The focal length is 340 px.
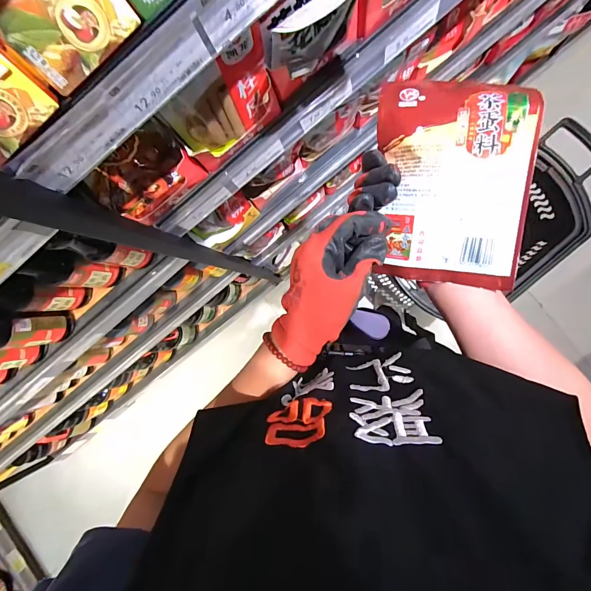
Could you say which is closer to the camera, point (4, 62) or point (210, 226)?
point (4, 62)

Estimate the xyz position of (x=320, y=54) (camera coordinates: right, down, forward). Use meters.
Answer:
(0.031, -0.304, 0.425)

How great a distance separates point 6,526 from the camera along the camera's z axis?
1212mm

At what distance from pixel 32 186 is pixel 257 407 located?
0.280 metres

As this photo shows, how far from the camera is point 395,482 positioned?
7.45 inches

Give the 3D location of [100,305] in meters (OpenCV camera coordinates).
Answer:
(-0.346, 0.018, 0.598)

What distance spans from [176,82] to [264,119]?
176 mm

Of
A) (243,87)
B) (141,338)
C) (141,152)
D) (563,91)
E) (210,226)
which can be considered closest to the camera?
(243,87)

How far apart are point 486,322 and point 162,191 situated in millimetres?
425

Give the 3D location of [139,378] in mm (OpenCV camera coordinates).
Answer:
(-557, 295, 1202)

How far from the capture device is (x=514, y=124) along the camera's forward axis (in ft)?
0.920

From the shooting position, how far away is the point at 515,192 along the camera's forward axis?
28.5 cm

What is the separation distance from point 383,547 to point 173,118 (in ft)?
1.454

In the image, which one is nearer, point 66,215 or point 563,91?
point 66,215

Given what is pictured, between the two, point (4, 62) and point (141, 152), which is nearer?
point (4, 62)

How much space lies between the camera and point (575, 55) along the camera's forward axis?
1.230 m

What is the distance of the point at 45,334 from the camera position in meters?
0.560

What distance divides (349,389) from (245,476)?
0.339 ft

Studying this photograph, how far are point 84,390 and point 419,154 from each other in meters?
1.014

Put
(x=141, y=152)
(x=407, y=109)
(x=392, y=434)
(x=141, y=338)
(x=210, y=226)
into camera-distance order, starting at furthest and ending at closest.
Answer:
(x=141, y=338) > (x=210, y=226) > (x=141, y=152) > (x=407, y=109) > (x=392, y=434)

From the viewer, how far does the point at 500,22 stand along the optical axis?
0.678 m

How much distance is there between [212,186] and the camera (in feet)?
1.606

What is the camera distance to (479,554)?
153 millimetres
